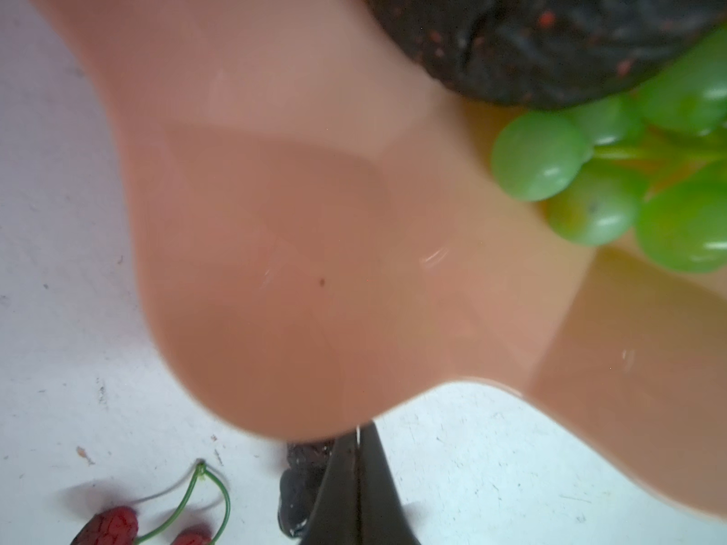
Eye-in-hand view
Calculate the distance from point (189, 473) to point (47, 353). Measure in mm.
76 mm

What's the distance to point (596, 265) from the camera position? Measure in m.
0.080 m

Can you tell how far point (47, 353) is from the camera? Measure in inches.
4.4 in

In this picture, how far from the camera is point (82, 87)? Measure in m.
0.084 m

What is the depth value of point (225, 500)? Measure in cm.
14.8 cm

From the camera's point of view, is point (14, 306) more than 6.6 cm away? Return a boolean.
true

